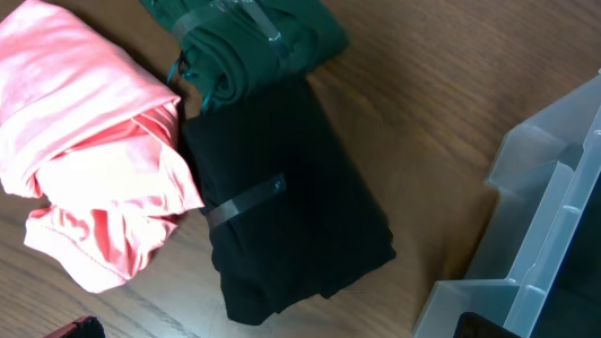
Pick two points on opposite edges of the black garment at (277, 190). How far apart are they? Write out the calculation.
Physical size ~ 16.0 cm
Endpoints: (244, 100), (316, 293)
Size in pixels = sqrt((316 - 244)**2 + (293 - 100)**2) = 206 px
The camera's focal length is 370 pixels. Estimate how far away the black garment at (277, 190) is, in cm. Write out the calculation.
Distance = focal length * physical size / size in pixels = 370 * 16.0 / 206 = 28.7 cm
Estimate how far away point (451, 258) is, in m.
0.331
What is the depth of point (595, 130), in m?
0.211
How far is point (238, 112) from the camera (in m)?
0.291
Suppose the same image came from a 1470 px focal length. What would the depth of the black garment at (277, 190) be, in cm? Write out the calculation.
Distance = focal length * physical size / size in pixels = 1470 * 16.0 / 206 = 114.2 cm
